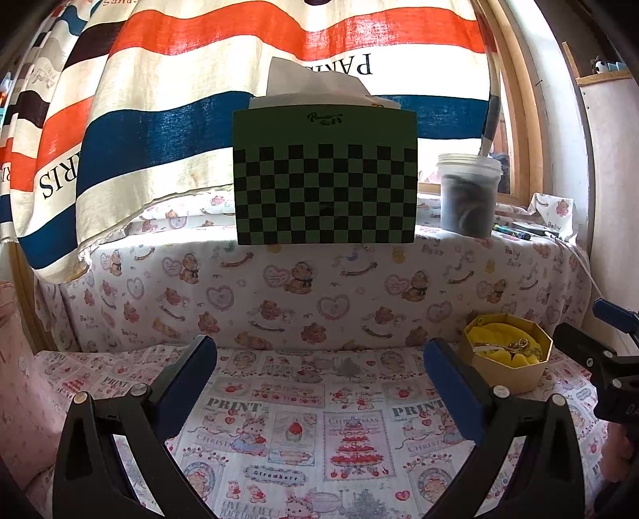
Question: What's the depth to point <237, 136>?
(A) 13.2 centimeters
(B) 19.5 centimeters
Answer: B

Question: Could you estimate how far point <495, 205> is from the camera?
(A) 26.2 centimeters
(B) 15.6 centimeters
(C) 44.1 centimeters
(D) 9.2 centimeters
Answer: A

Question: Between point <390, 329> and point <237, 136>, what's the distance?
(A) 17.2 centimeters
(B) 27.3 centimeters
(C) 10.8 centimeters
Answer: B

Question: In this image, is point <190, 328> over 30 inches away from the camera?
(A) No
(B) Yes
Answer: A

